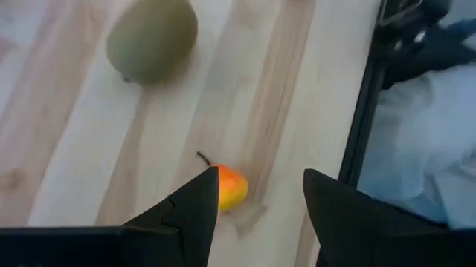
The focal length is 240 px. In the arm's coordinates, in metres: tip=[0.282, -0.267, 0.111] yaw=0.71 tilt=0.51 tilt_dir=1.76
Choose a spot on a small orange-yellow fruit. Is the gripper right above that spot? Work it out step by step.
Small orange-yellow fruit: at (226, 188)
Going straight down, the gripper lands at: (224, 169)
Gap right in the image: about 0.000 m
Gap up in the image: about -0.013 m
Image right, in the arm's axes = (cos(yaw), sin(yaw)) = (cos(0.71), sin(0.71)) = (0.758, 0.652)
Image up, in the arm's axes = (-sin(yaw), cos(yaw)) = (-0.652, 0.758)
Move = gap right * image right + gap up * image up = 0.000 * (0.758, 0.652) + (-0.013) * (-0.652, 0.758) = (0.008, -0.010) m
Goal = tip + move = (0.282, -0.267) + (0.008, -0.010) = (0.290, -0.277) m
Length of the move = sqrt(0.008^2 + (-0.010)^2) = 0.013 m
Lined up (within 0.02 m)? 0.013 < 0.02, so yes
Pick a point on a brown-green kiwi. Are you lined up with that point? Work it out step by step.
Brown-green kiwi: at (152, 38)
Going straight down, the gripper lands at: (224, 169)
Gap right in the image: about -0.053 m
Gap up in the image: about 0.087 m
Image right, in the arm's axes = (cos(yaw), sin(yaw)) = (cos(0.71), sin(0.71)) = (0.758, 0.652)
Image up, in the arm's axes = (-sin(yaw), cos(yaw)) = (-0.652, 0.758)
Move = gap right * image right + gap up * image up = -0.053 * (0.758, 0.652) + 0.087 * (-0.652, 0.758) = (-0.097, 0.031) m
Goal = tip + move = (0.282, -0.267) + (-0.097, 0.031) = (0.185, -0.236) m
Length of the move = sqrt((-0.097)^2 + 0.031^2) = 0.102 m
Lined up (within 0.02 m)? 0.102 >= 0.02, so no
